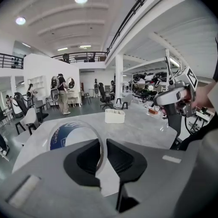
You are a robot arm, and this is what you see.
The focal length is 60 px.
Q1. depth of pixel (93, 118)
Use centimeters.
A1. 65.0cm.

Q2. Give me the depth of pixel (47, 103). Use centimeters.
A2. 271.6cm.

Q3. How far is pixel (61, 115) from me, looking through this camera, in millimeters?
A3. 2251mm.

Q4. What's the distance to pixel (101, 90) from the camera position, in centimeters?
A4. 266.6cm.

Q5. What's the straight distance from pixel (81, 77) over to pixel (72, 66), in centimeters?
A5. 202.1cm.

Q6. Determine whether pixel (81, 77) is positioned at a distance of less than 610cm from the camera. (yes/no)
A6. Yes.

